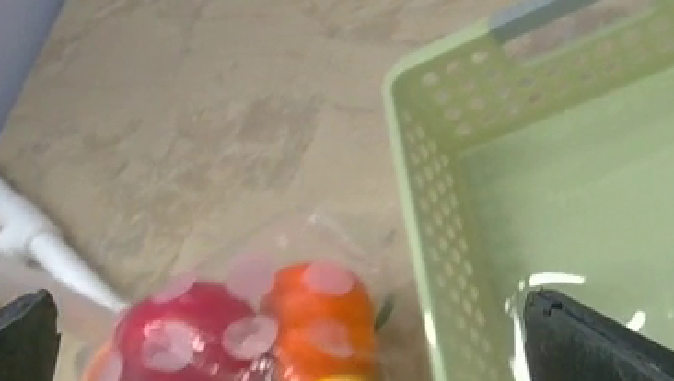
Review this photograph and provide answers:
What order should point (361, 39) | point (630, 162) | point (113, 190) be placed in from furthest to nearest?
point (113, 190)
point (361, 39)
point (630, 162)

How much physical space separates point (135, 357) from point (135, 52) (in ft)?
1.416

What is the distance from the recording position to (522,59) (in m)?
0.447

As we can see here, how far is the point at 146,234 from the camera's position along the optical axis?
60.2 centimetres

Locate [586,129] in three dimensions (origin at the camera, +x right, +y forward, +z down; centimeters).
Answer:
(14.0, 45.8, -3.4)

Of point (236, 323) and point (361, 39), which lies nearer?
point (236, 323)

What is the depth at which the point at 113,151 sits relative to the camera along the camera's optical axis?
677 millimetres

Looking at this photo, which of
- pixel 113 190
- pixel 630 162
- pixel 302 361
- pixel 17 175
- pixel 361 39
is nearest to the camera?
pixel 302 361

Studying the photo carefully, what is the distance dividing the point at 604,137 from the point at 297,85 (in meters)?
0.239

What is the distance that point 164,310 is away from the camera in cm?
38.5

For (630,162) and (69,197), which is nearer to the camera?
(630,162)

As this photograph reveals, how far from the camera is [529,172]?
0.463m

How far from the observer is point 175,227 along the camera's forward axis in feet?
1.934

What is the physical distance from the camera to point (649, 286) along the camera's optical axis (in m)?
0.397

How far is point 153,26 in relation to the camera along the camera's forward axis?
29.31 inches

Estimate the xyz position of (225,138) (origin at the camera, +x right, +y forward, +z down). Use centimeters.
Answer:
(-8.6, 61.1, -4.0)

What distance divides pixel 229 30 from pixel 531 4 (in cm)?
33.1

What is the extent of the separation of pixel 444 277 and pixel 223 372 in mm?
114

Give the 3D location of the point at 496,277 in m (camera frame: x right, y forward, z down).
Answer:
(0.086, 0.441, 0.047)

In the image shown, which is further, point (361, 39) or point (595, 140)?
point (361, 39)

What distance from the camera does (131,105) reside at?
0.696 meters

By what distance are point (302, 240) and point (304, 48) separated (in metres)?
0.172

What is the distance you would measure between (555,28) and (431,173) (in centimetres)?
10.4
